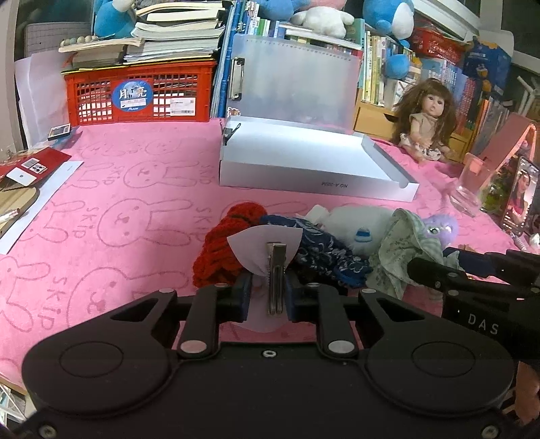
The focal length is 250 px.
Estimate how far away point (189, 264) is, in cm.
20.6
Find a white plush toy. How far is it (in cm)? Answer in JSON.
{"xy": [357, 226], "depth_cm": 21.7}
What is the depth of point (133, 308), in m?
0.076
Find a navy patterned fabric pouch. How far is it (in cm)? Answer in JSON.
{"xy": [320, 247], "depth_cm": 18.2}
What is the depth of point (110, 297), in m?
0.161
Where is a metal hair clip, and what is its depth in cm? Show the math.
Position in the image: (275, 270)
Edge pixels: (276, 242), (276, 313)
Span in the image = 313 - 242 = 71 px
Actual span: about 4.1 cm
Depth = focal length * actual span / span in the image = 250 * 4.1 / 71 = 14.4 cm
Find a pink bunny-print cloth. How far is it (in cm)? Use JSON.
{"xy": [128, 189], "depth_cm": 28.0}
